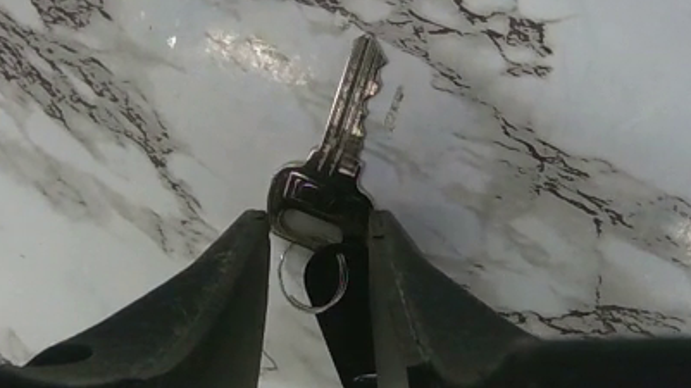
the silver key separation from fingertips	0.4 cm
